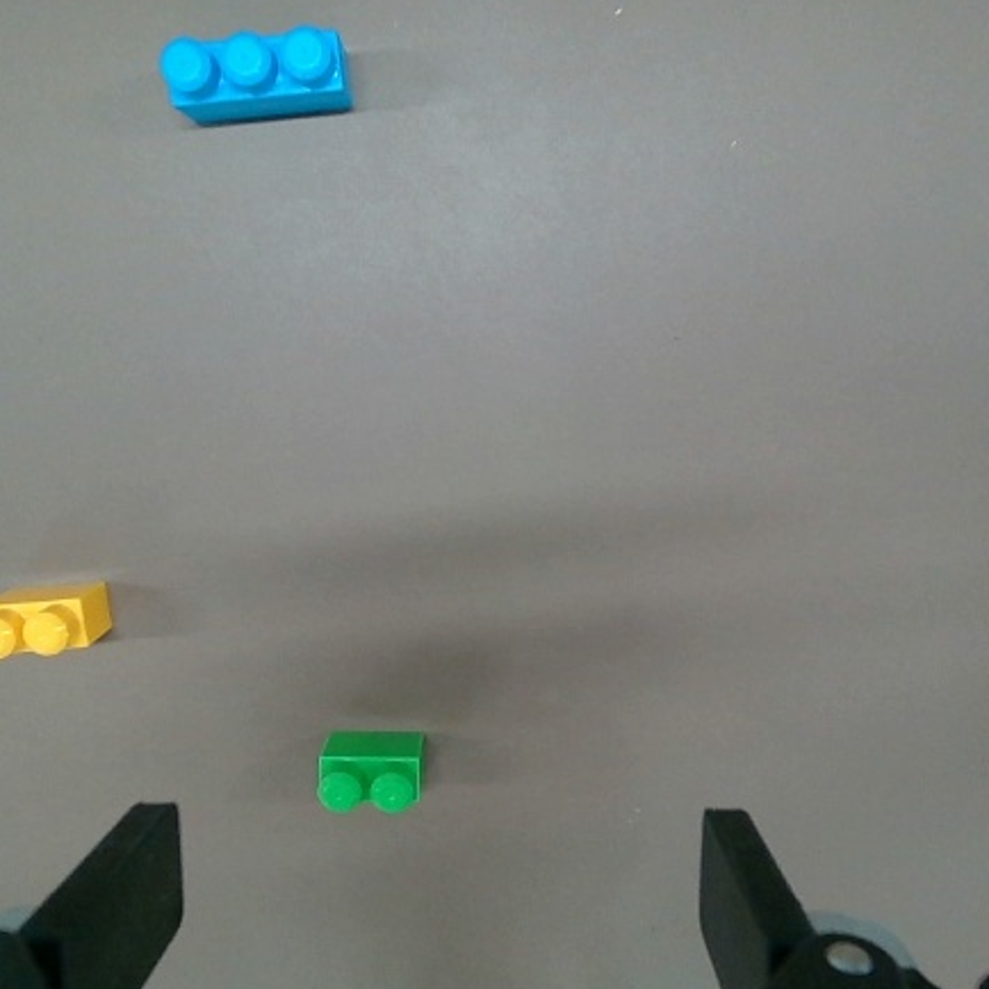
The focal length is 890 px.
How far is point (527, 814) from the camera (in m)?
0.597
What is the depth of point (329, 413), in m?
0.546
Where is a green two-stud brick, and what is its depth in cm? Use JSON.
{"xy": [374, 769], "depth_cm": 54.5}
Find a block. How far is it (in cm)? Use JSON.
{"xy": [238, 78], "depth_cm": 46.6}
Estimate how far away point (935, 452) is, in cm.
56.1
